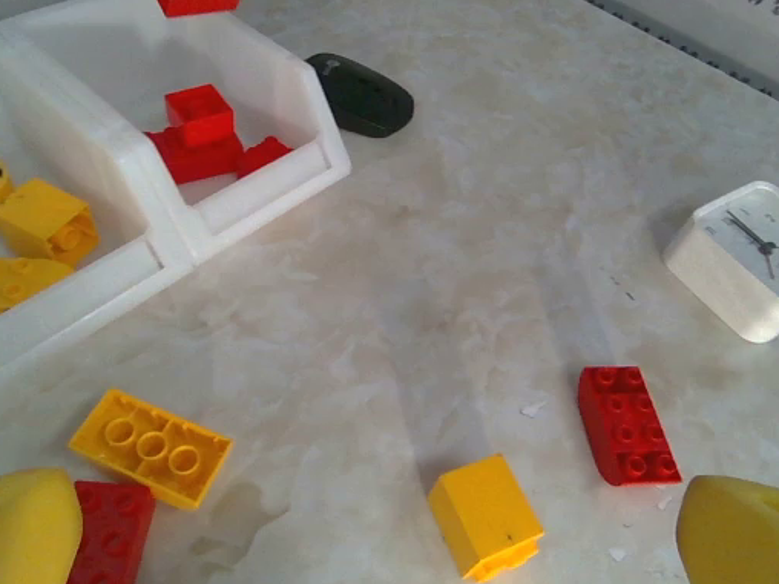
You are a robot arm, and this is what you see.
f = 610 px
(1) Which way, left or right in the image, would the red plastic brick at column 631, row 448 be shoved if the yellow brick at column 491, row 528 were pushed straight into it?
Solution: right
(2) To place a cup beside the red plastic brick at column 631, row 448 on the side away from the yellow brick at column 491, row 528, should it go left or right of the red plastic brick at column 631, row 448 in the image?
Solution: right
